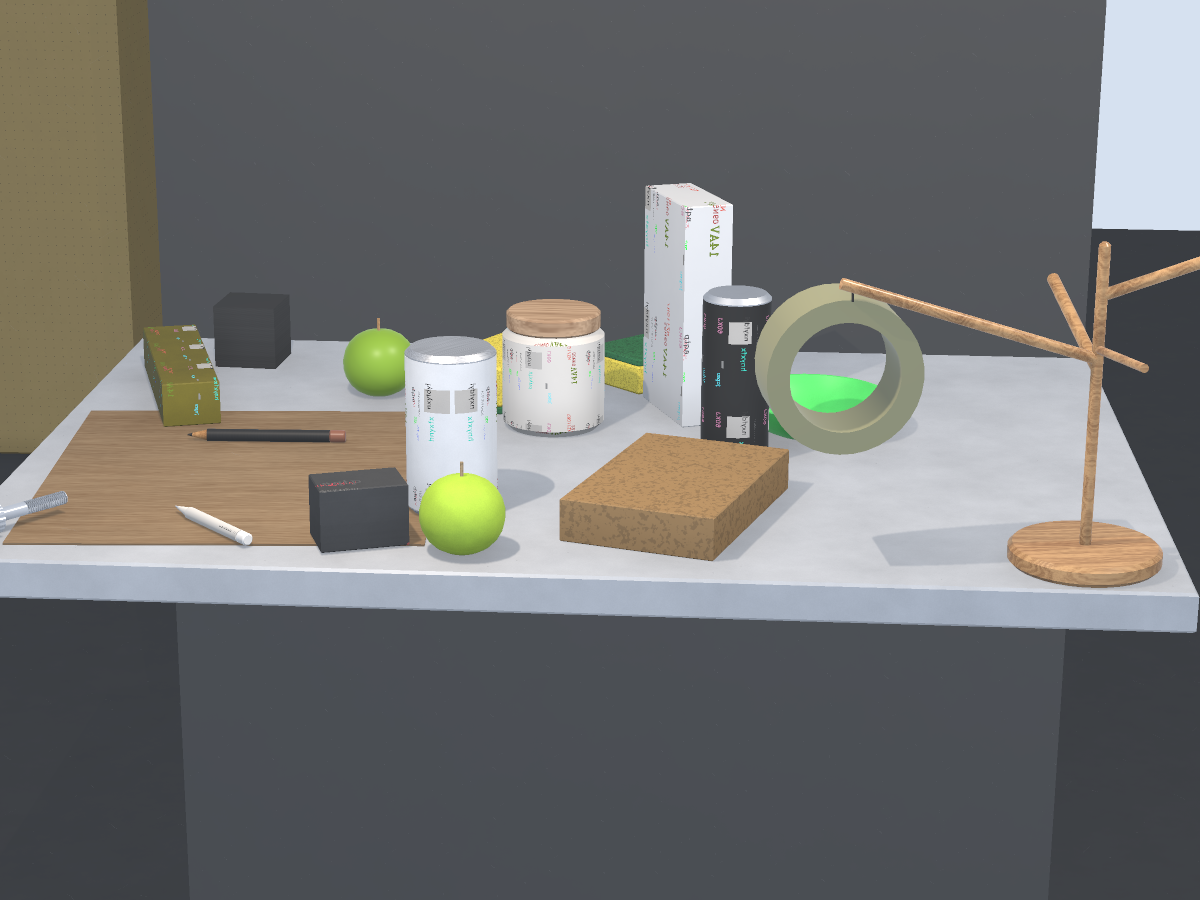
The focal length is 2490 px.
- Need depth of the block at (x=252, y=330) from the camera.
- The distance between the camera and the block at (x=252, y=330) comes out to 2.18 m.
- Give me the depth of the box at (x=181, y=376).
- The distance between the lens and the box at (x=181, y=376) is 2.03 m.
- For this image, determine the depth of the point at (x=290, y=609).
- The depth of the point at (x=290, y=609) is 2.50 m.
